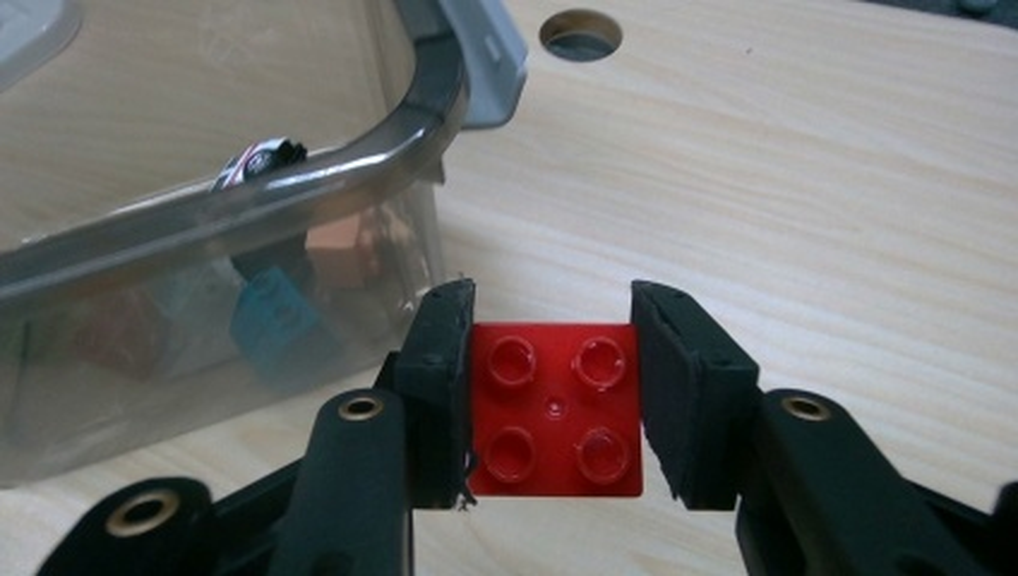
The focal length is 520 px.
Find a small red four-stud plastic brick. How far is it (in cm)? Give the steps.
Position in the image: (553, 370)
Opposite edges: (557, 325), (557, 495)
Span in pixels = 495 - 325 = 170 px
True span ≈ 2.9 cm
Depth = focal length * true span / span in pixels = 520 * 2.9 / 170 = 8.9 cm
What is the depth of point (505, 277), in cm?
23.6
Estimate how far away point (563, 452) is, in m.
0.088
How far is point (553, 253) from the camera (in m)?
0.240
